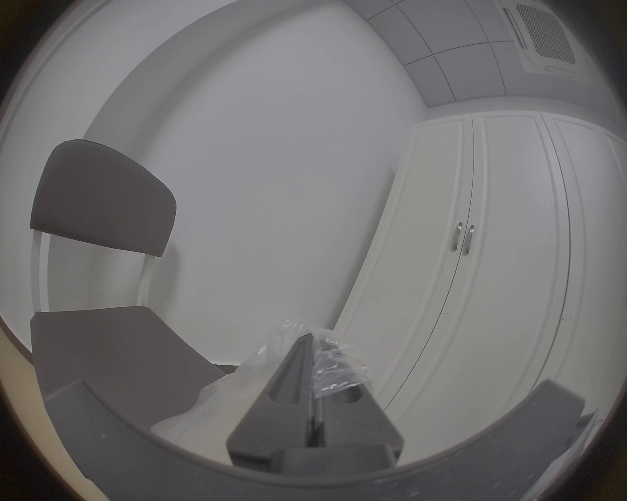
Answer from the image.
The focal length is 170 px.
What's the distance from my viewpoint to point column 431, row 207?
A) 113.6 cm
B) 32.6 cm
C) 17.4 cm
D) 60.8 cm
D) 60.8 cm

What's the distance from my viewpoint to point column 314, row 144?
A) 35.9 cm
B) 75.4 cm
B) 75.4 cm

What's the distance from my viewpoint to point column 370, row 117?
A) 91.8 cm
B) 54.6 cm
A) 91.8 cm

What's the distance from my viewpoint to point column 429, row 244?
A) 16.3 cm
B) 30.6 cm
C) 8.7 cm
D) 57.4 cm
D) 57.4 cm

